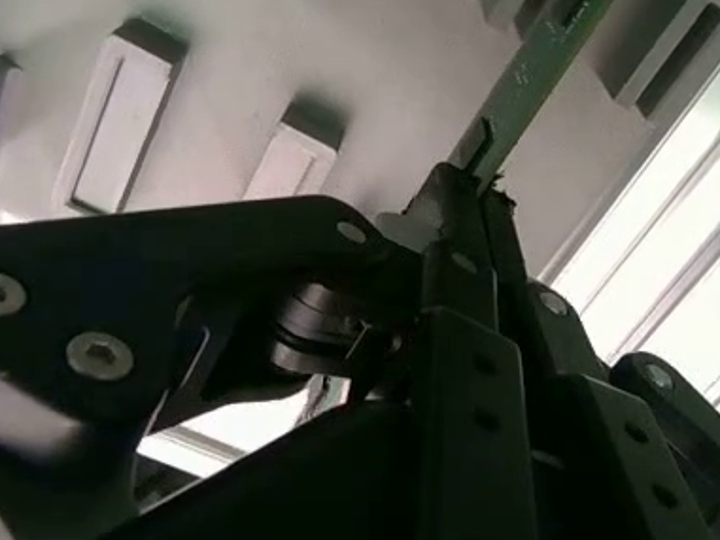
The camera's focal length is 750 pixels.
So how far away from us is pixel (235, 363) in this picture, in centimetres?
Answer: 10.6cm
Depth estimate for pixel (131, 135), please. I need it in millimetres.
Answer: 208mm
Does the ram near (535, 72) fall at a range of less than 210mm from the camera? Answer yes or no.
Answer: yes
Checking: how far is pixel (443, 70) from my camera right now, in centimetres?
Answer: 19.8cm
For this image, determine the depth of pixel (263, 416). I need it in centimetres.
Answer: 28.4cm
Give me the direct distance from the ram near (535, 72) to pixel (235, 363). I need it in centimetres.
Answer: 9.1cm
